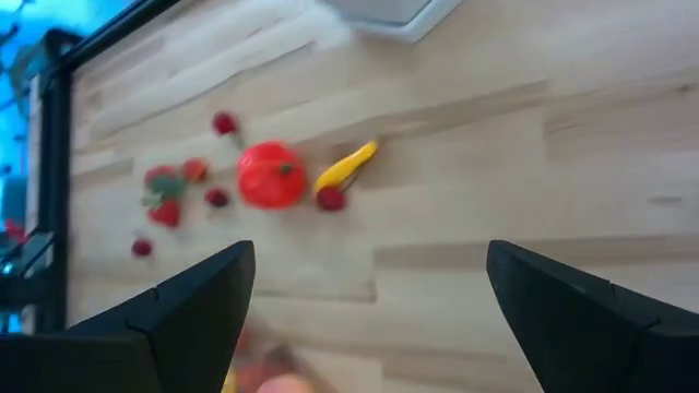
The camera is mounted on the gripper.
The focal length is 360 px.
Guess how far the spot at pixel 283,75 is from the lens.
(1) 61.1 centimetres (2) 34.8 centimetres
(2)
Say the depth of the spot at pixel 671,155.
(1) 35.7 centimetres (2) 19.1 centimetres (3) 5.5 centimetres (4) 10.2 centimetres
(2)
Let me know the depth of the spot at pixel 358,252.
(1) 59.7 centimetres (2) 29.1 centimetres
(2)
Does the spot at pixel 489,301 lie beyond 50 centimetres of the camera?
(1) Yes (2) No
(2)
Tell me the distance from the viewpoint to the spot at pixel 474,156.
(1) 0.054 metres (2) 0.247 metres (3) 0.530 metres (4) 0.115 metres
(2)
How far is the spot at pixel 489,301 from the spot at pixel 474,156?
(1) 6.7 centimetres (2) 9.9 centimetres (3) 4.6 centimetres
(2)
